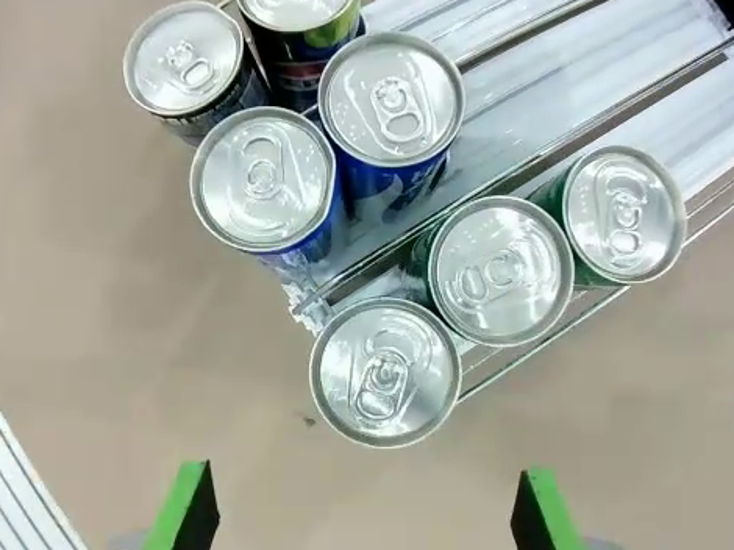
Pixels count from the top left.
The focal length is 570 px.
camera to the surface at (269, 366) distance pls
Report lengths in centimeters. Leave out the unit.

33.0

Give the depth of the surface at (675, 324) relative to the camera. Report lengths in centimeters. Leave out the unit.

32.9

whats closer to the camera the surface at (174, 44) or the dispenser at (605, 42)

surface at (174, 44)

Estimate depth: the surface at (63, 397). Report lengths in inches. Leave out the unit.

13.0

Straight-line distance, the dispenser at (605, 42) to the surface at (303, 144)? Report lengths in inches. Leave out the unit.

10.0

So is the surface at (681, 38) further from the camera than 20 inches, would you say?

No

